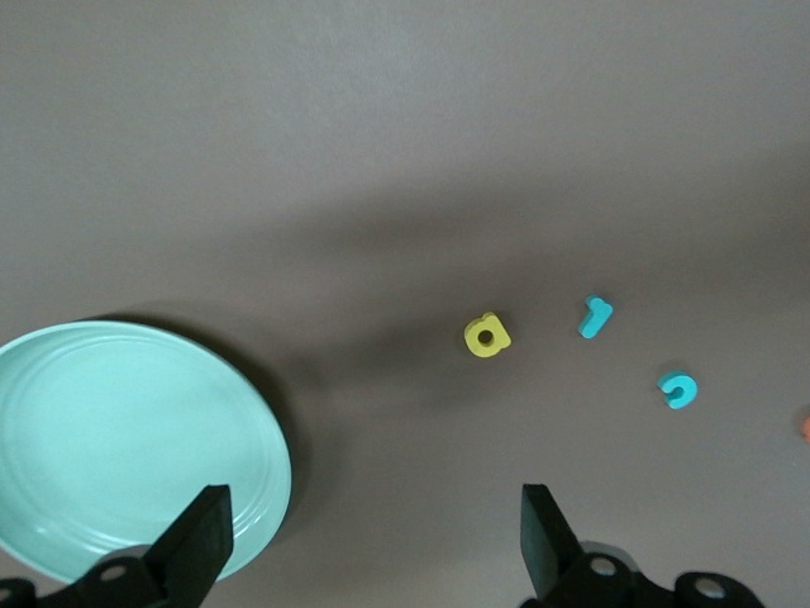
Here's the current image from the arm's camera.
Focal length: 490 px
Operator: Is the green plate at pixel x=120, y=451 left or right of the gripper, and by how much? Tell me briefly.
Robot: 177 mm to the left or so.
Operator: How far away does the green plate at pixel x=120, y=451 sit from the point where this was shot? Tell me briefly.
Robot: 316 mm or so.
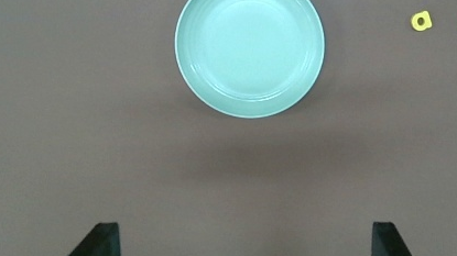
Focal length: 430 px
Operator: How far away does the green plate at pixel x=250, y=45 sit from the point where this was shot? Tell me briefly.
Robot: 587 mm or so.
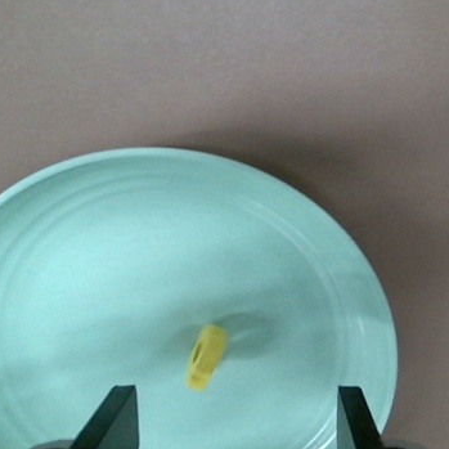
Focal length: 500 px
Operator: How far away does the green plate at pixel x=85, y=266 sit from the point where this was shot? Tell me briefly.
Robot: 216 mm or so.
